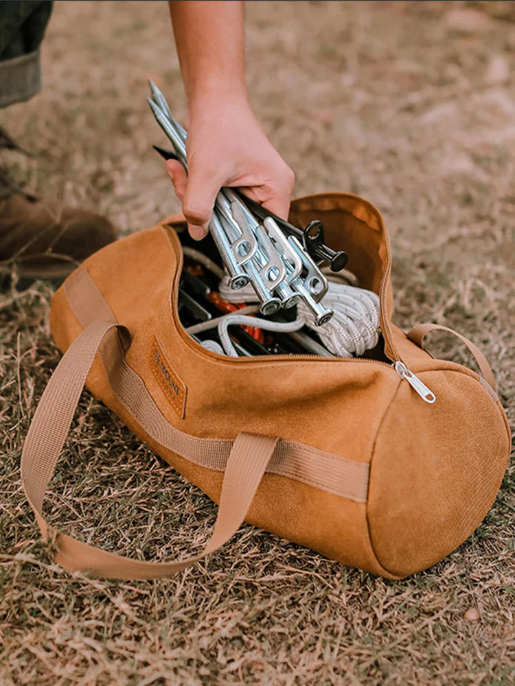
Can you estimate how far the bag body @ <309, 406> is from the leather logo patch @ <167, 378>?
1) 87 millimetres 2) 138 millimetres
2

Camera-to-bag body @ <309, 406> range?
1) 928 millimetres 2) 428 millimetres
1

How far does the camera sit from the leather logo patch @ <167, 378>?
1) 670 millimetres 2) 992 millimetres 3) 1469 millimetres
2

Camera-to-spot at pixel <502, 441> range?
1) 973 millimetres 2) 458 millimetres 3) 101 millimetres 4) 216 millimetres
1

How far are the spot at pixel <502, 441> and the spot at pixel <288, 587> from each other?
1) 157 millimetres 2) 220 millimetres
2

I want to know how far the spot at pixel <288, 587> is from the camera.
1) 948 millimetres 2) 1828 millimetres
1

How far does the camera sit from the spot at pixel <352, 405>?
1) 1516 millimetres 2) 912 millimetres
2

